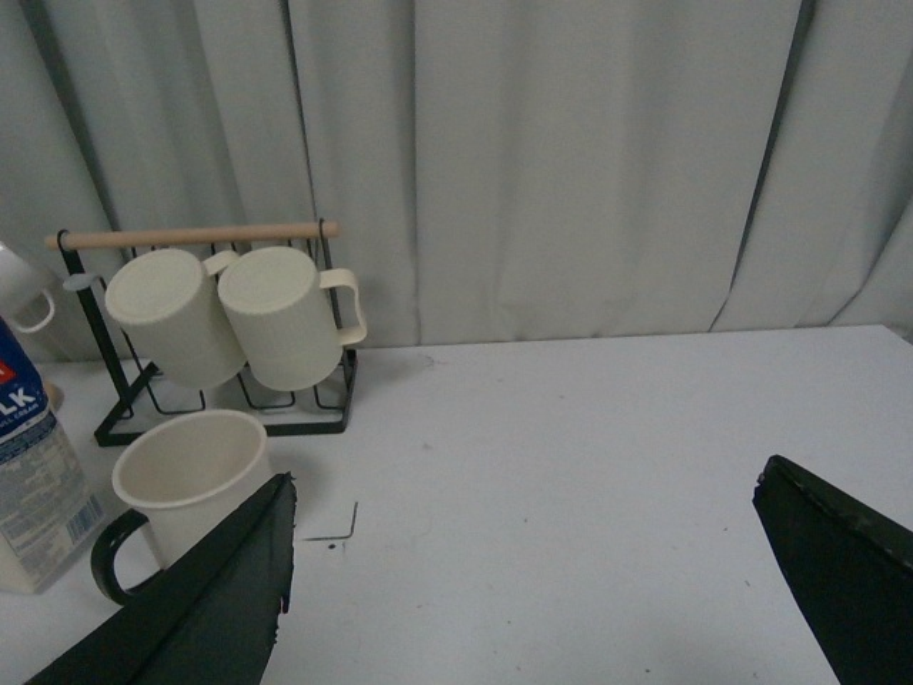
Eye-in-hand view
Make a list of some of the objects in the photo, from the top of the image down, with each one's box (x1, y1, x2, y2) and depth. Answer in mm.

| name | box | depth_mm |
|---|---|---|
| black metal mug rack | [47, 220, 358, 447] | 548 |
| white mug | [0, 243, 56, 334] | 480 |
| white mug | [218, 247, 367, 391] | 417 |
| white mug | [106, 248, 245, 390] | 414 |
| milk carton | [0, 320, 104, 592] | 358 |
| white mug | [113, 410, 274, 568] | 411 |

